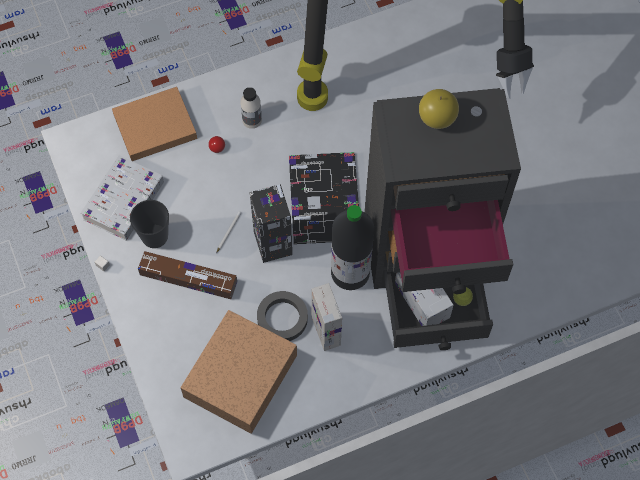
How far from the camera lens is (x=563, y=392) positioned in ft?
8.896

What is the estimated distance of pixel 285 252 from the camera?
274.2 centimetres

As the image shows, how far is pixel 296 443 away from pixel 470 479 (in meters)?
0.481

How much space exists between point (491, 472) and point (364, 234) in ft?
3.324

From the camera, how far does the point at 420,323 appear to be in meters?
2.674

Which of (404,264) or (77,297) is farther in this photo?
(77,297)

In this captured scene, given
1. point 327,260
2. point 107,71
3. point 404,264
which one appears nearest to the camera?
point 404,264

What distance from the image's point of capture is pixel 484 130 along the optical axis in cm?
231.0

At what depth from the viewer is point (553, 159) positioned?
9.424ft

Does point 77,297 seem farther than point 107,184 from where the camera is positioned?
Yes

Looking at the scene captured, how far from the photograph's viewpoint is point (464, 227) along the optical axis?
2.444 metres

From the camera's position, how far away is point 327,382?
2.640 m

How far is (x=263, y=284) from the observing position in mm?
2736

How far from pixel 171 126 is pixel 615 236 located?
106.3 cm

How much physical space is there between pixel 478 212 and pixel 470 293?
27.3 cm

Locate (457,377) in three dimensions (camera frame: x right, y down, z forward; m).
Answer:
(0.383, 0.383, 3.392)

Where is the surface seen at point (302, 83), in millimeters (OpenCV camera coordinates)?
(-42, -375, 2917)
